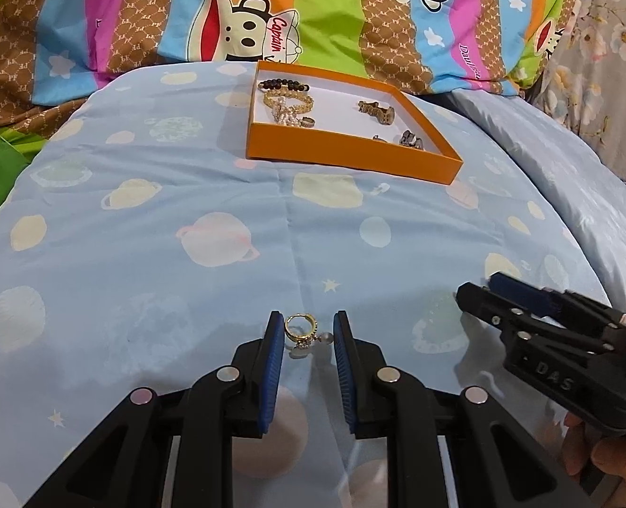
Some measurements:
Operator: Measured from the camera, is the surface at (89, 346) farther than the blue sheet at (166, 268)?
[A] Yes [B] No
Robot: B
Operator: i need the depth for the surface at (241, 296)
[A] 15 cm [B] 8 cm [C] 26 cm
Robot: A
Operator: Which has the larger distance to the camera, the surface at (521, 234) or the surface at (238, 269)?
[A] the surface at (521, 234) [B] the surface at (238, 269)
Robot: A
